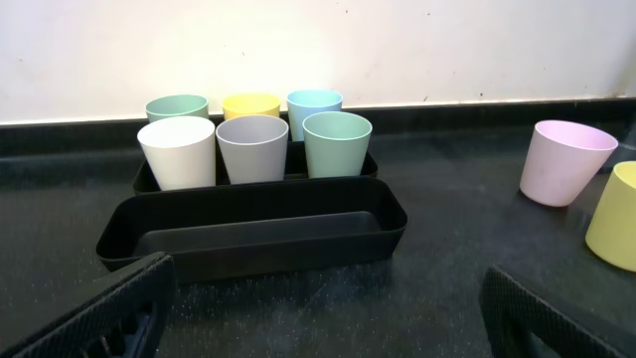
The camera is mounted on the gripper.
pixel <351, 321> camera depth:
253mm
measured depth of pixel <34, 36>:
428mm
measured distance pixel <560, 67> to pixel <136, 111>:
706mm
